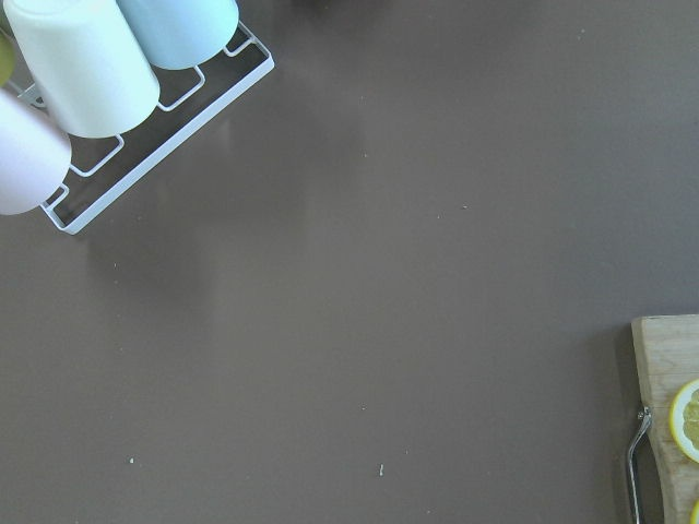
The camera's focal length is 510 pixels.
I want to know how far the surface at (563, 489) is from the camera.
Options: 13.8 in | 25.9 in
Answer: 13.8 in
I want to know how far the surface at (311, 265) is from the camera.
Options: 68.2 in | 15.7 in | 32.7 in | 7.5 in
Answer: 15.7 in
I want to know how far the surface at (363, 265) is from the camera.
Options: 15.6 in | 28.3 in
Answer: 15.6 in
I want to know how far the surface at (150, 504) is from the camera.
Options: 5.9 in | 22.9 in | 9.3 in | 14.6 in
Answer: 14.6 in
I want to know how far the surface at (343, 293) is from the camera.
Options: 61.2 in | 15.4 in | 30.7 in
Answer: 15.4 in
I want to know how far the surface at (250, 189) is from the camera.
Options: 7.9 in | 16.4 in | 34.1 in | 3.8 in
Answer: 16.4 in
Give the depth of the surface at (3, 441) relative to the camera.
Options: 27.4 in | 15.3 in | 48.9 in
Answer: 15.3 in
Between the surface at (311, 265) and the surface at (250, 189), what's the distance?
Options: 11.7 in | 3.3 in | 6.2 in
Answer: 3.3 in
